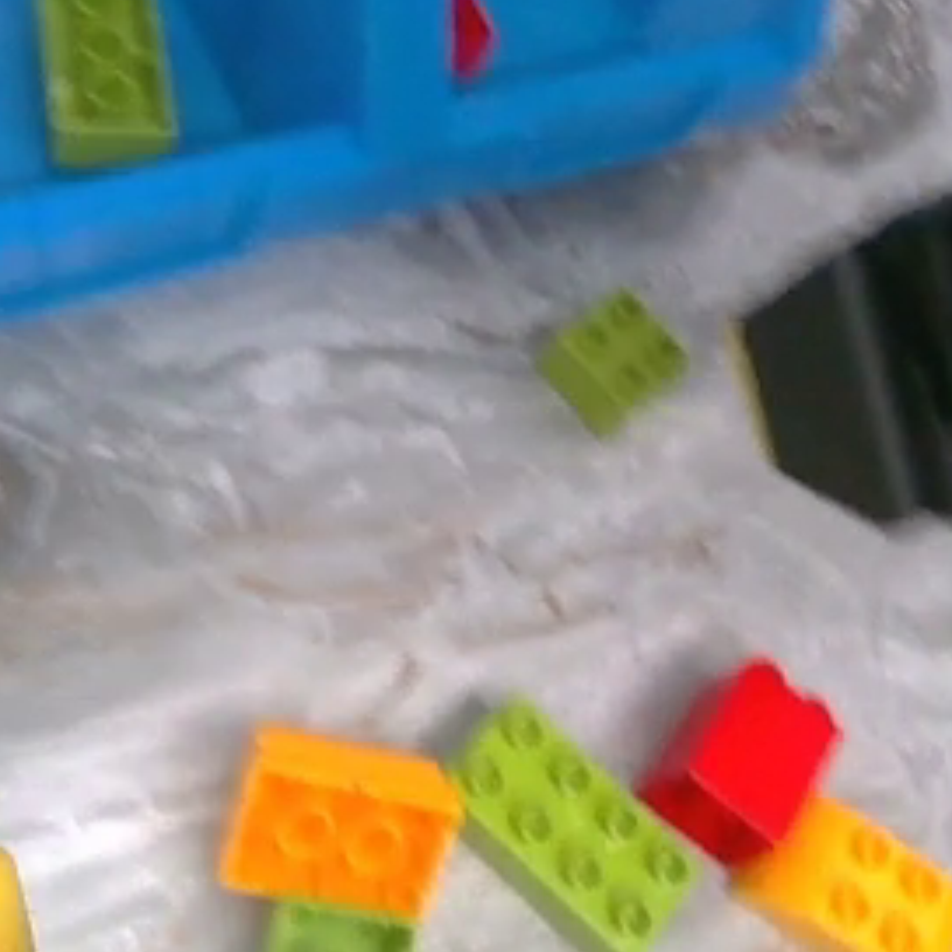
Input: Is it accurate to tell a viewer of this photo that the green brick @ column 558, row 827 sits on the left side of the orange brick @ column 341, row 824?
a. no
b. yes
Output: a
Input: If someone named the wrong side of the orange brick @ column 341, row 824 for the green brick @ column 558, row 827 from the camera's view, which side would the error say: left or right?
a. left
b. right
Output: a
